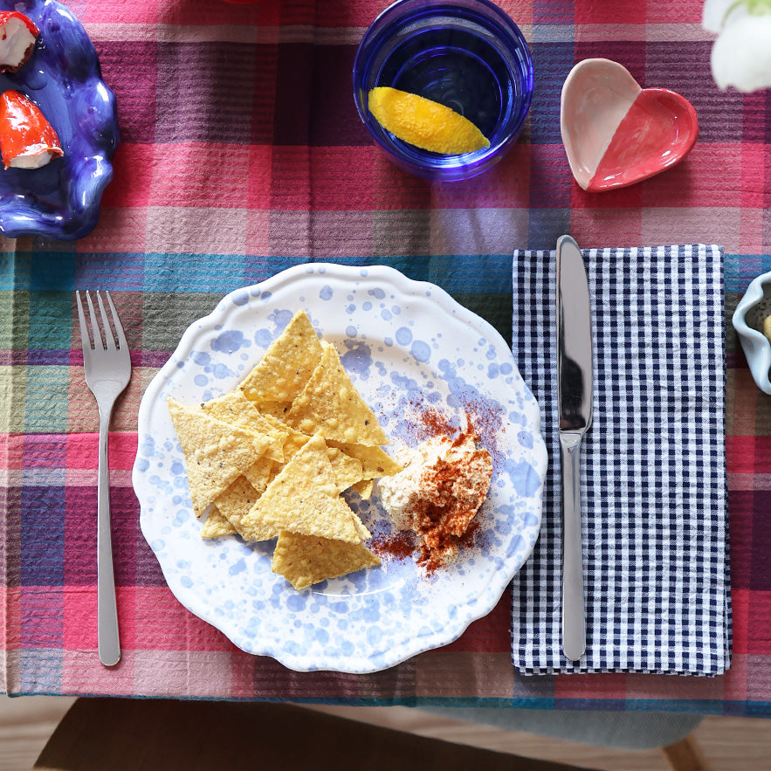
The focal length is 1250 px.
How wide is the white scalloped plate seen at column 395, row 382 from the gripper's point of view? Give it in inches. about 8.4 in
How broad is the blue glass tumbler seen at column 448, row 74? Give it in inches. about 3.7 in
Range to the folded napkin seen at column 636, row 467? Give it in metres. about 0.655 m
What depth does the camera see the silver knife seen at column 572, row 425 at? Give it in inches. about 25.5 in
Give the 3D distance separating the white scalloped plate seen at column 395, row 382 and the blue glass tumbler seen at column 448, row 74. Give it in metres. about 0.163 m
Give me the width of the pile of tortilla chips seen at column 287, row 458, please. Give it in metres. about 0.123 m
